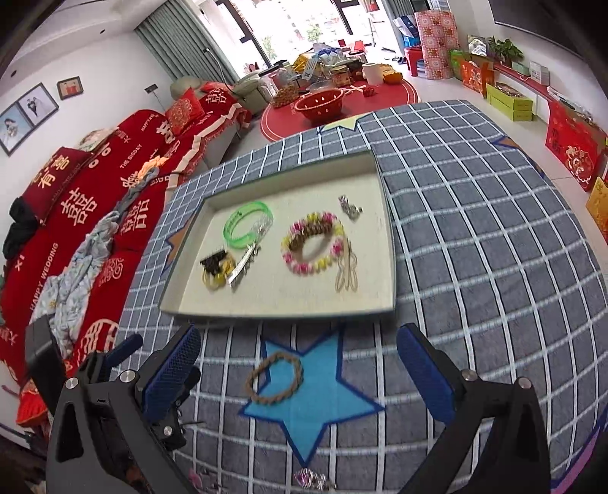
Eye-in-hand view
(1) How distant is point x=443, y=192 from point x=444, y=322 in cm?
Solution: 15.2 cm.
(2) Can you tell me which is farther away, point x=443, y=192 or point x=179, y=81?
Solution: Point x=179, y=81.
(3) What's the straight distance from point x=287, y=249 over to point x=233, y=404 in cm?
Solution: 17.3 cm.
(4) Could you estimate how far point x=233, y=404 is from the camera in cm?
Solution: 19.6 cm.
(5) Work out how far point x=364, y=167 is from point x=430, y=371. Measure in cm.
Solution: 26.9 cm.
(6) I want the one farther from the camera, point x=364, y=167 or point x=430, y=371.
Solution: Point x=364, y=167.
